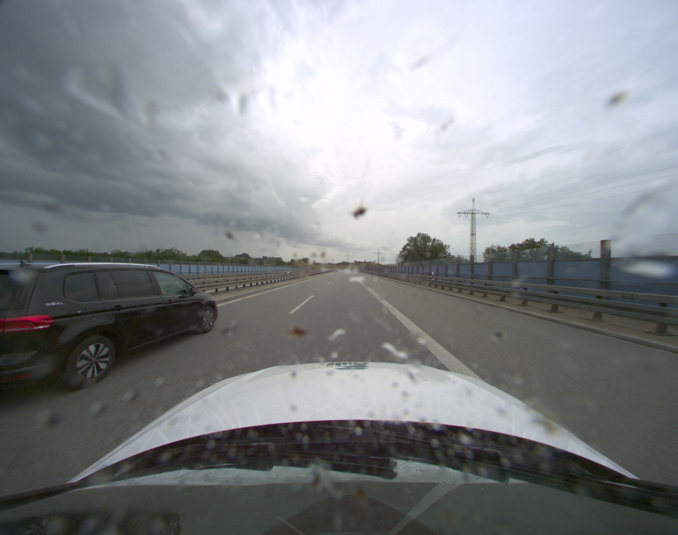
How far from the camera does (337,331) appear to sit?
6105mm

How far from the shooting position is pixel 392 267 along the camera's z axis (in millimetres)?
43415

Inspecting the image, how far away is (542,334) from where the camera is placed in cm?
566

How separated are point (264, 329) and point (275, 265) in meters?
76.0

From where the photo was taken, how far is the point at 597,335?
544cm

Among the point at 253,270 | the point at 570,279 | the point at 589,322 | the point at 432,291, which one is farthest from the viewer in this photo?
the point at 253,270

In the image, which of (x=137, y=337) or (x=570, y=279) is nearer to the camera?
(x=137, y=337)

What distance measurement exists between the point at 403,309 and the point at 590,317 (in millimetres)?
5075

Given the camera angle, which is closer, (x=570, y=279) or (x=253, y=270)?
(x=570, y=279)

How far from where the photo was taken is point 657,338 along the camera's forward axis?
4924mm

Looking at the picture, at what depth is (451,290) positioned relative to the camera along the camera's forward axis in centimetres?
1554

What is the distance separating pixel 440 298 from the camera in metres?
12.3

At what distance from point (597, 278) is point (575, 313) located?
1.51m

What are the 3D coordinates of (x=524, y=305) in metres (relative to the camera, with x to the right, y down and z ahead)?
(6.54, 1.41, 9.19)

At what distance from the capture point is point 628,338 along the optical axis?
5.17m

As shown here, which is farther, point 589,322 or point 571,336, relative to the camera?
point 589,322

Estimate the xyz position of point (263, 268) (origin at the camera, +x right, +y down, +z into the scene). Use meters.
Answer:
(-21.57, 0.64, 67.74)

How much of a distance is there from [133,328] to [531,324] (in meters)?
8.71

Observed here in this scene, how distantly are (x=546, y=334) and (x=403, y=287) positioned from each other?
48.0 ft

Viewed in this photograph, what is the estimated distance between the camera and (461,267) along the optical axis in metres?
17.3

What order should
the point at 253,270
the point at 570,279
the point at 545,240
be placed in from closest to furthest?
the point at 570,279 → the point at 253,270 → the point at 545,240

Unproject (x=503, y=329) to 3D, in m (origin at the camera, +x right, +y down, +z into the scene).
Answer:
(3.86, 1.51, 6.12)

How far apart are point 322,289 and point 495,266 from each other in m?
11.1
